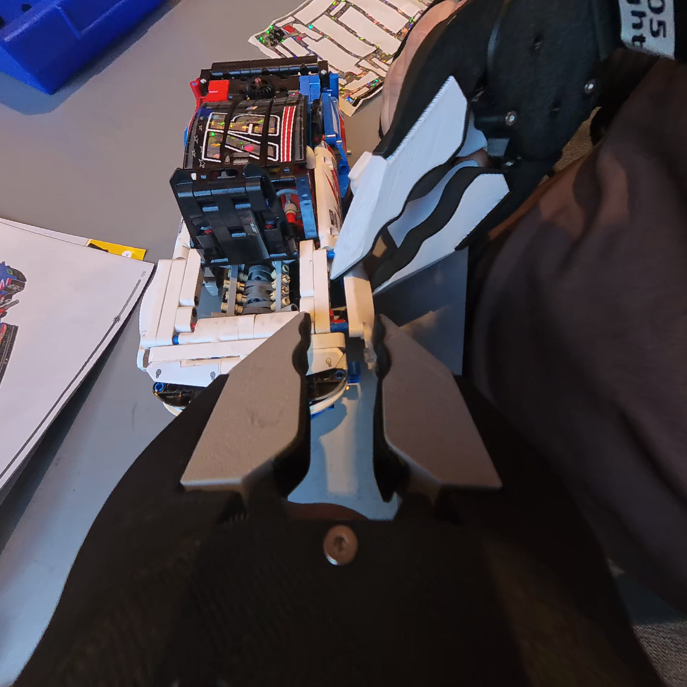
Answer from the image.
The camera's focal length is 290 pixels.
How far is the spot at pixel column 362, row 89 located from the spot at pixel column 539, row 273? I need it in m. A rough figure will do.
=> Roughly 0.26 m.
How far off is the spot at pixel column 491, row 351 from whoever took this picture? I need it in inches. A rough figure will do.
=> Roughly 9 in.
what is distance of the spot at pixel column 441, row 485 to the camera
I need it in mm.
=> Roughly 63 mm.
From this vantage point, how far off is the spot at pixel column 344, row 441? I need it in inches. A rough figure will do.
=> Roughly 8 in.
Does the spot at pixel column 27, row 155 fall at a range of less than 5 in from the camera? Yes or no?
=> No.
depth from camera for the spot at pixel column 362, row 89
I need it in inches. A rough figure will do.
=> Roughly 11 in.
